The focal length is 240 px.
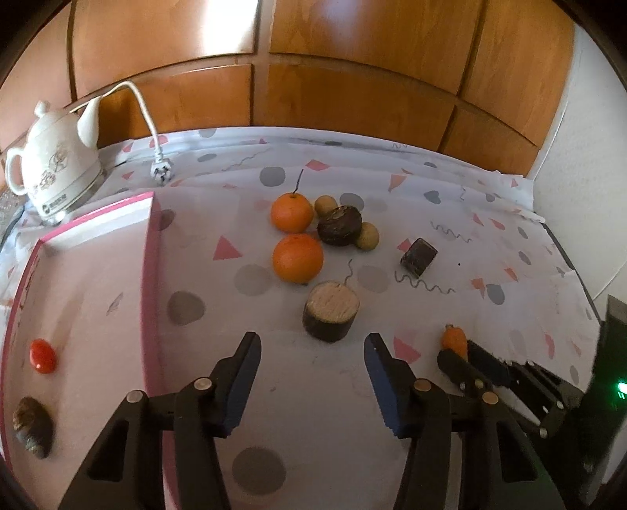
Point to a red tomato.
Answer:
[42, 355]

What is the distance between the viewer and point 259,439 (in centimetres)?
11.3

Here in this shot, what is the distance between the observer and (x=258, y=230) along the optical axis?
22.3 cm

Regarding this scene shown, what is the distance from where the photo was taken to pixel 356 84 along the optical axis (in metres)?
0.32

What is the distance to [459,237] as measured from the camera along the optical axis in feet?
0.90

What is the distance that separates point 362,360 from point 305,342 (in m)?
0.04

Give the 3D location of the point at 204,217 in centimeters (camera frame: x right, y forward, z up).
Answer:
(-10.7, 22.1, 5.6)

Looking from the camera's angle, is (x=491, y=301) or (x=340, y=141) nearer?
(x=491, y=301)

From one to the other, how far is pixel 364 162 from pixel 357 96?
13.6 cm

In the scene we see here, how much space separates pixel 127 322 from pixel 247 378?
4.84 inches

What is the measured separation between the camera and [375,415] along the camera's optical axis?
0.13 meters

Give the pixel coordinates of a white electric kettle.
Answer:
[55,172]

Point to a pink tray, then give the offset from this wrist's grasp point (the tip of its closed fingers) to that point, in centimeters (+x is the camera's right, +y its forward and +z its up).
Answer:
(151,274), offset (-12.2, 2.4, 3.3)

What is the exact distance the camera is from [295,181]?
27.4 cm

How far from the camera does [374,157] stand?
357 millimetres

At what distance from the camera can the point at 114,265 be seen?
0.556 feet

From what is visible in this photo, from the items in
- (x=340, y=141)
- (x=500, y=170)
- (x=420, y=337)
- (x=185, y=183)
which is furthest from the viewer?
(x=500, y=170)

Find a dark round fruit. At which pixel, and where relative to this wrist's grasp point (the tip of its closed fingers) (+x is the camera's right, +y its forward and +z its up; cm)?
[339,225], offset (2.5, 8.2, 7.7)

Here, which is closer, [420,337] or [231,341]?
[231,341]

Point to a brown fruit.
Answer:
(33, 425)

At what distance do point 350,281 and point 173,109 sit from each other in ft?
1.34

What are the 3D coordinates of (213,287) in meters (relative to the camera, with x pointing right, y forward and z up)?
(-0.076, 0.175, -0.011)
